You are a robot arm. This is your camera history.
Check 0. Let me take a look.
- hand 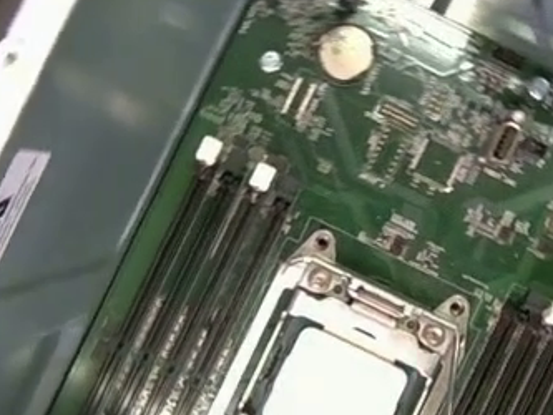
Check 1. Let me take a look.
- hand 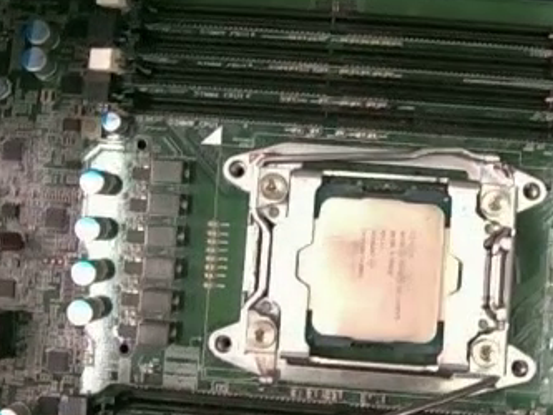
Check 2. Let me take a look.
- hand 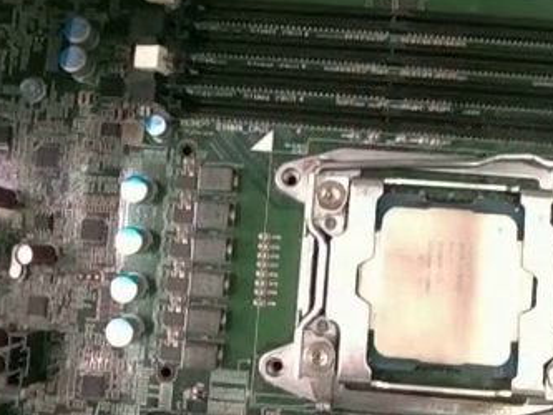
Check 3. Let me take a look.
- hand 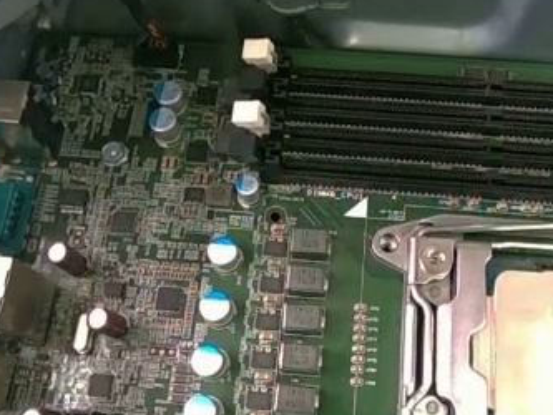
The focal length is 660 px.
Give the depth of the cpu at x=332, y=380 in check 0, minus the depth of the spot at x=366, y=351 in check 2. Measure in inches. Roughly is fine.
2 in

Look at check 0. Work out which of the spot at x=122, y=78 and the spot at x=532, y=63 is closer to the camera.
the spot at x=122, y=78

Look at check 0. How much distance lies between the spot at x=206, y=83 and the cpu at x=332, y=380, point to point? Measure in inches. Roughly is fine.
5 in

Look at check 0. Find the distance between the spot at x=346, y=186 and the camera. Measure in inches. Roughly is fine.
10 in

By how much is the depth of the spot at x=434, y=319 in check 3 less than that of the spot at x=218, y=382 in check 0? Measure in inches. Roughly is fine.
3 in

